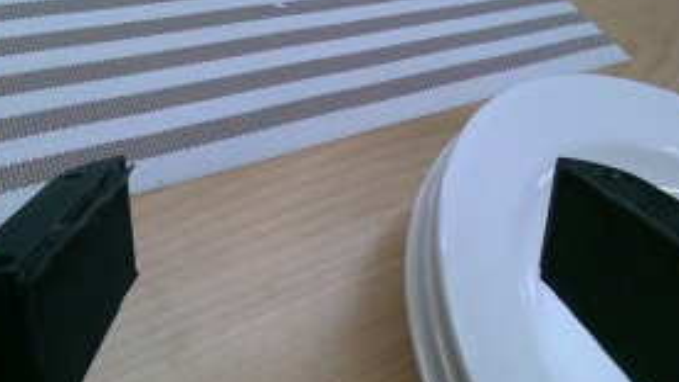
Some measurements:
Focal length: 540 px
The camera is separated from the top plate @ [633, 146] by 22.0cm.
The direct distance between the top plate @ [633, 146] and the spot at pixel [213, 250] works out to 16.8cm.
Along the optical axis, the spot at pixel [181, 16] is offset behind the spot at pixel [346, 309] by 5.7cm.
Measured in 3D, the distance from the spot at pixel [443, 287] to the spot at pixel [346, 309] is 5.6cm.
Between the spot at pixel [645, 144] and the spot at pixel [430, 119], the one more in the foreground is the spot at pixel [645, 144].
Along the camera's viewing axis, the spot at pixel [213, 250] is 19.0cm out.
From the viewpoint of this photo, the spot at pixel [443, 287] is 14.7cm away.
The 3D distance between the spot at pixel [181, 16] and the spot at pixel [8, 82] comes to 8.6cm.
